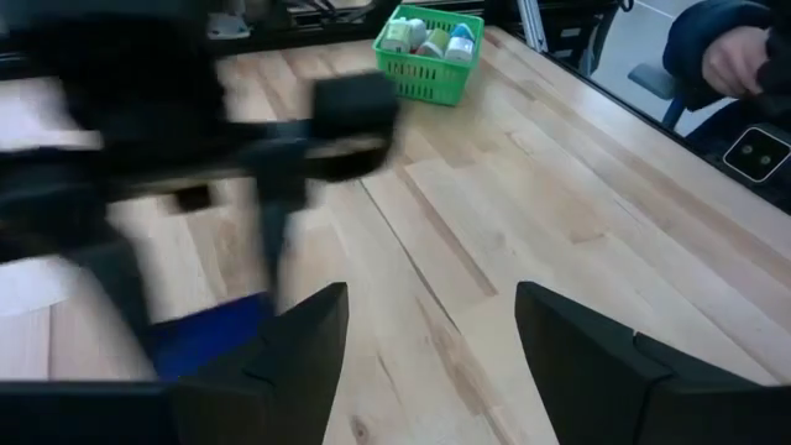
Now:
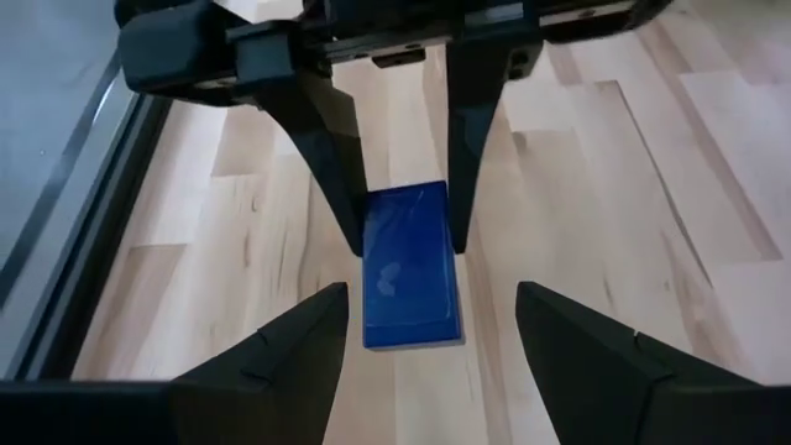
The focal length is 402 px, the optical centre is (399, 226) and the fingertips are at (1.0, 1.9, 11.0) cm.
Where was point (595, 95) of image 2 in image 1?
[344, 191]
